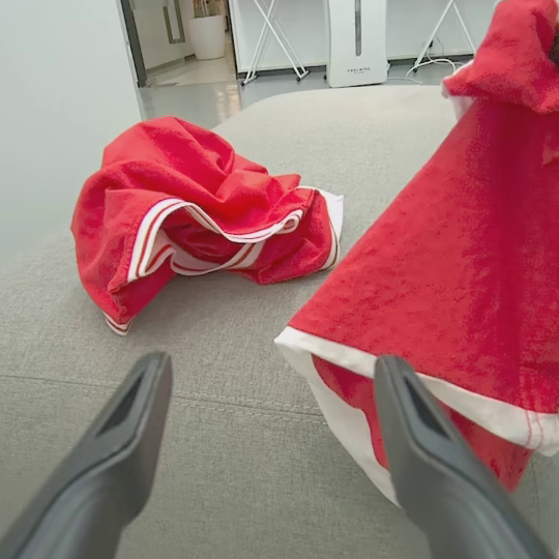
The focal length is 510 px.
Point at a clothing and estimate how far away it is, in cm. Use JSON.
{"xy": [186, 212], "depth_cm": 33.2}
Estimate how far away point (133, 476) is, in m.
0.082
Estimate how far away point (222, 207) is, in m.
0.365
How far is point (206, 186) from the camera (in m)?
0.384
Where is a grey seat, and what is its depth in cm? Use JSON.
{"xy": [269, 547], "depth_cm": 34.3}
